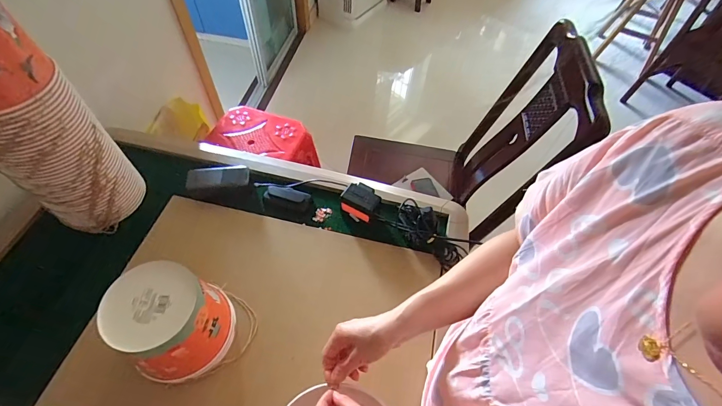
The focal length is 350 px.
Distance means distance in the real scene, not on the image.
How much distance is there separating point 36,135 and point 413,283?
2.222 ft

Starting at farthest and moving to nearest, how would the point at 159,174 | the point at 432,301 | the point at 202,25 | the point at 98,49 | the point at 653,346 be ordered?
the point at 202,25, the point at 98,49, the point at 159,174, the point at 432,301, the point at 653,346

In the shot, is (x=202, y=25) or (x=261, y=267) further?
(x=202, y=25)

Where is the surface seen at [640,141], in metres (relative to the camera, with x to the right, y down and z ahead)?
(0.211, -0.047, 0.265)

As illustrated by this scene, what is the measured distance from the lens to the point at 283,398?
1.904 ft

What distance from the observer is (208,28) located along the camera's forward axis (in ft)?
8.076

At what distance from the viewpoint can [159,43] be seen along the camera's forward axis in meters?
1.232

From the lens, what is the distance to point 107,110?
123.8 centimetres

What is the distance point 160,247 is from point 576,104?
3.057 feet

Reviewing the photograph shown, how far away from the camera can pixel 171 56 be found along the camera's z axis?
1.285 metres

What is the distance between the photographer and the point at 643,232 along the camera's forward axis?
0.247m

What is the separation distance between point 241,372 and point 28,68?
1.817 feet

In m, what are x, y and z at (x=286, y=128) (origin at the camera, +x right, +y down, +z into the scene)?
(-0.240, -0.243, 1.138)

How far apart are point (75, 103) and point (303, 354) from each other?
57.7 cm

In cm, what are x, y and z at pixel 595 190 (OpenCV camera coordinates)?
(19.8, -1.1, 29.7)

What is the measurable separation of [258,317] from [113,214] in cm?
37.9

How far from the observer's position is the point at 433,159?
4.442ft

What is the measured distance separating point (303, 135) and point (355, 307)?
652 mm

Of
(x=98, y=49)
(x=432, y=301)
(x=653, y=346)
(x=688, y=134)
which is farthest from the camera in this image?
(x=98, y=49)

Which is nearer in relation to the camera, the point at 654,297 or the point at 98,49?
the point at 654,297

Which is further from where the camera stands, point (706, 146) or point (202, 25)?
point (202, 25)

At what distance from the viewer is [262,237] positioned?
2.323ft

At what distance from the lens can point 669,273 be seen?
220 mm
